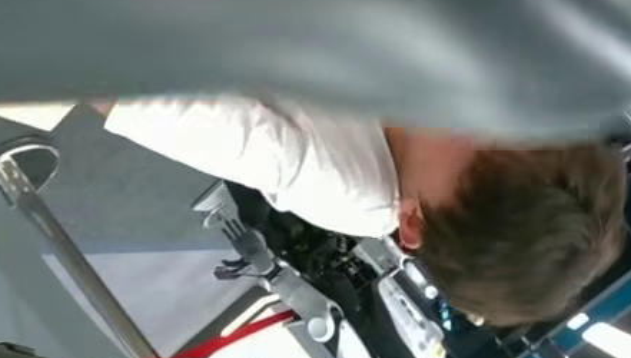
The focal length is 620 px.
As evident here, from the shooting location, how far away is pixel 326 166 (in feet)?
2.155

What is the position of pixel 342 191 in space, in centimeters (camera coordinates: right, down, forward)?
(2.9, 1.5, 68.0)

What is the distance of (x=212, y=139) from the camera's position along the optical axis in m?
0.619

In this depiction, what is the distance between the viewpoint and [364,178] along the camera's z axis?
0.685 meters

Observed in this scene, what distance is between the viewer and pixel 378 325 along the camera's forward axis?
199.7 cm

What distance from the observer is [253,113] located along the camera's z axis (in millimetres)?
637

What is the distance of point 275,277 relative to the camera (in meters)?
1.952

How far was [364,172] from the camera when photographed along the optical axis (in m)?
0.683

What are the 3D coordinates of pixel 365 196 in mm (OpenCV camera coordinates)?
(55, 21, 695)

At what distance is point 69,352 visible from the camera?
1249mm

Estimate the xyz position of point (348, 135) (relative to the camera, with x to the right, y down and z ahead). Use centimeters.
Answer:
(3.4, -4.5, 67.9)

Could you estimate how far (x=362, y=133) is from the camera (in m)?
0.692
